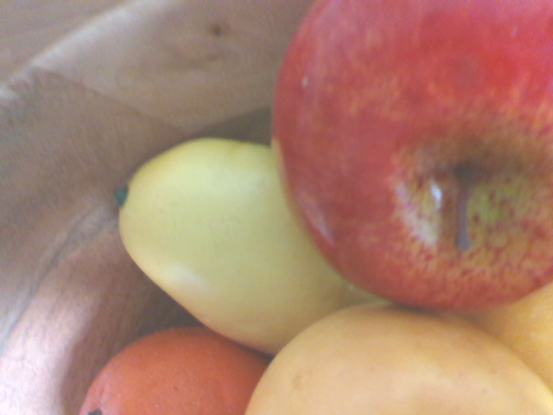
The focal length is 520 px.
Input: Where along the depth axis is the lemon @ <219, 242>, counting from the camera? I need it in centimeters.
Output: 13.6cm or so.
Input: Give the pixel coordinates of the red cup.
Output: I can't tell, because I don't see any red cup.
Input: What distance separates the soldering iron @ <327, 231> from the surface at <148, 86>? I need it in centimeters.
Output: I'd need a view that shows the soldering iron, and this one doesn't.
